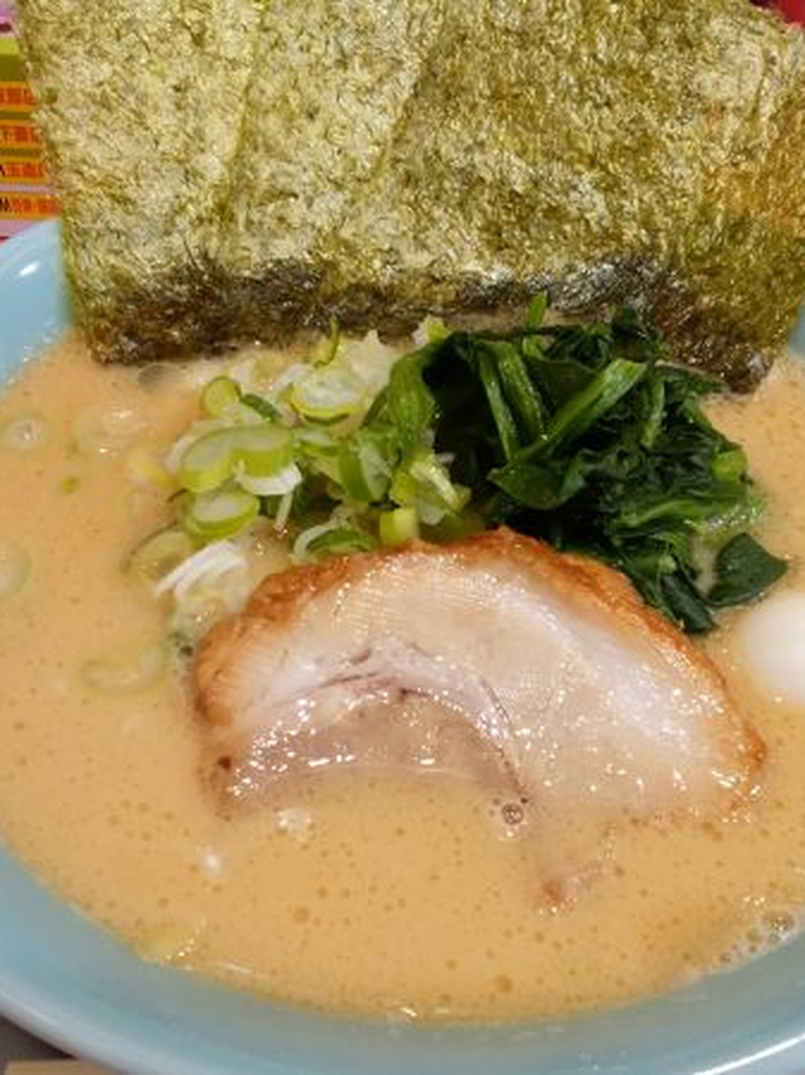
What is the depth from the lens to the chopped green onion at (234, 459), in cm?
22.3
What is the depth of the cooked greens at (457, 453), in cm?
22.7
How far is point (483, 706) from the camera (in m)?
0.196
